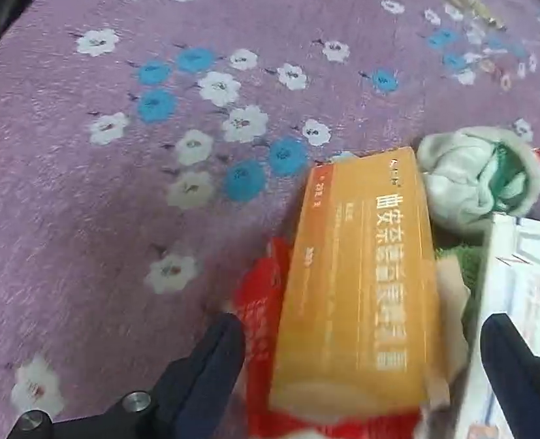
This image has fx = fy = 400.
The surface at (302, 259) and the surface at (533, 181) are 4.7 in apart.
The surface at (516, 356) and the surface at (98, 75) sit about 8.6 in from each other.
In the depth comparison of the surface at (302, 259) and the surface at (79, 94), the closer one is the surface at (302, 259).
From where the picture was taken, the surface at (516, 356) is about 3.1 in away.
